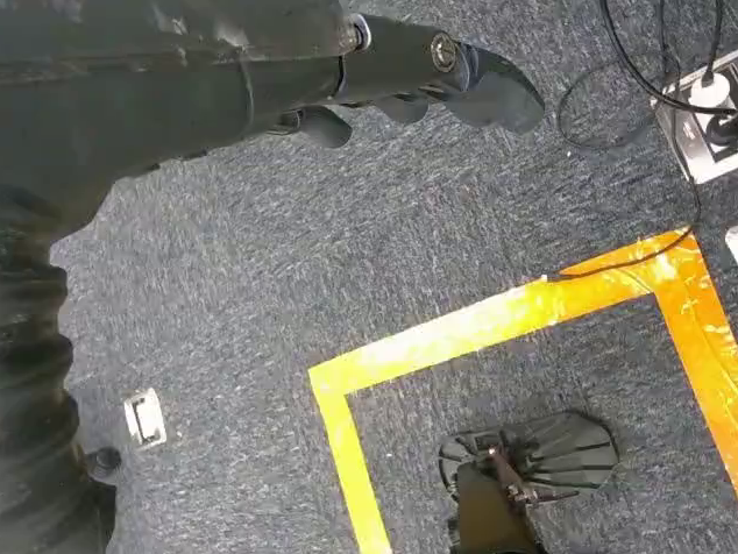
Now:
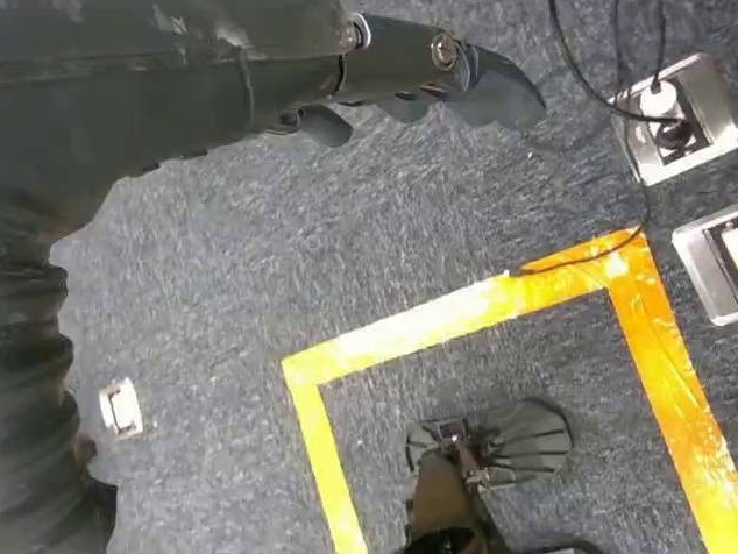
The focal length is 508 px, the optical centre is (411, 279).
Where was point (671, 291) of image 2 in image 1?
[724, 295]
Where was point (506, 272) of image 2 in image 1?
[544, 277]
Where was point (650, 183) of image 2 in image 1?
[700, 181]
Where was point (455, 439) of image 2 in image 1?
[492, 452]
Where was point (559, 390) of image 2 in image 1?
[602, 401]
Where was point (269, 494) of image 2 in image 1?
[295, 507]
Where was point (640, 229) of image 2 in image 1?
[690, 230]
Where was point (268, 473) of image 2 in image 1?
[294, 485]
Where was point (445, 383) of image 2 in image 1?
[480, 393]
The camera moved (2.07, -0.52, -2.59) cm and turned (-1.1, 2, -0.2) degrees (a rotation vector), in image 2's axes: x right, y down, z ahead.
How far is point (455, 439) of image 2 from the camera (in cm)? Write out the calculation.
Same point in image 1: (492, 452)
Lens distortion: small
Corrected for the turn = (492, 452) rotated by (1.1, -2, 0.2) degrees = (473, 441)
Parallax in x = 473 - 455 = 18 px
Pixels from centre = 473 - 411 = 62 px
Depth = (focal length · move right - pixels from centre · move ahead) / parallax = (508 · 2.07 - 62 · (-2.59)) / 18 = (1051.56 - (-160.58)) / 18 = 1212.14 / 18 = 67.3 cm
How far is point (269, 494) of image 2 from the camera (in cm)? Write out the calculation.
Same point in image 1: (295, 507)
Lens distortion: small
Corrected for the turn = (295, 507) rotated by (1.1, -2, 0.2) degrees = (276, 497)
Parallax in x = 276 - 269 = 7 px, too small to triangulate
Estimated depth ≈ 86.1 cm
